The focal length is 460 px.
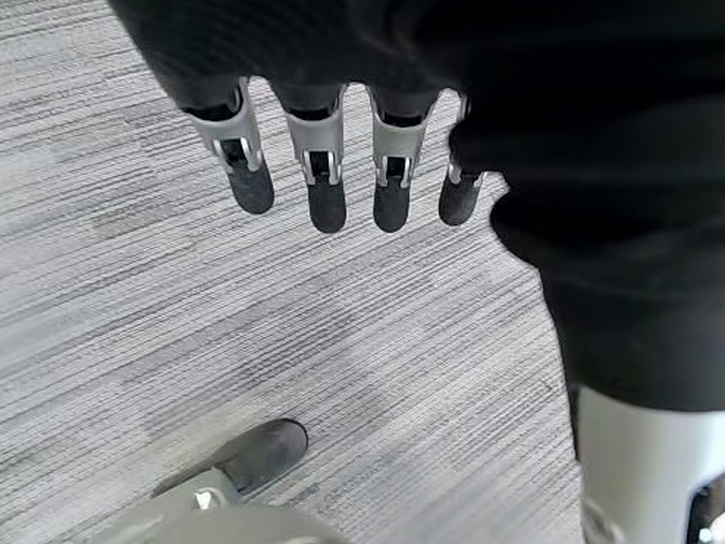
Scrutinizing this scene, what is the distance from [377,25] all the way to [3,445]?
1.961 feet

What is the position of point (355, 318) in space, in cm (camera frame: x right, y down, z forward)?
(-0.8, 6.2, 59.9)

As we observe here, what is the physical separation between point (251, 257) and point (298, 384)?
167mm

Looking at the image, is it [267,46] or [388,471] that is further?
[388,471]

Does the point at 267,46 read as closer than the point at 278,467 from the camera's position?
Yes

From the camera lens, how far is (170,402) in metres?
0.525

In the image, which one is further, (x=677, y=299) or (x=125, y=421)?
(x=125, y=421)

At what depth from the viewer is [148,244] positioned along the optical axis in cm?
54.5

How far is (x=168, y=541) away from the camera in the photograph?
213mm

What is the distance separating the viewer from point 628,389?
2.39 inches

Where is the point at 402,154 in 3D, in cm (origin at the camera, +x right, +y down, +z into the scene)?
(1.4, -3.9, 15.5)

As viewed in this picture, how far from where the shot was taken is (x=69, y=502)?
0.490 m

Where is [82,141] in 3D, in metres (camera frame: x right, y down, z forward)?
(-0.313, -0.146, 0.544)

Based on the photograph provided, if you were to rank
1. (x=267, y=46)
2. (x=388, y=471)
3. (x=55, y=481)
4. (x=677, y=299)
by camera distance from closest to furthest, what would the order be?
(x=677, y=299) < (x=267, y=46) < (x=55, y=481) < (x=388, y=471)

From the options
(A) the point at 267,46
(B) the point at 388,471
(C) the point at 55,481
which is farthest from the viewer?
(B) the point at 388,471

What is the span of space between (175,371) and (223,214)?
0.633 ft

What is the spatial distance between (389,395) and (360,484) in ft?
0.376

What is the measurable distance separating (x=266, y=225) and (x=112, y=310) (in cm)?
19.6

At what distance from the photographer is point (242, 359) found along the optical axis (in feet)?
1.811

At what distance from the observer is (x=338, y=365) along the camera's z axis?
0.582m

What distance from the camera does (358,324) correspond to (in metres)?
0.599

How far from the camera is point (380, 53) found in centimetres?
7.3

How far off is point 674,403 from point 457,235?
0.621 m
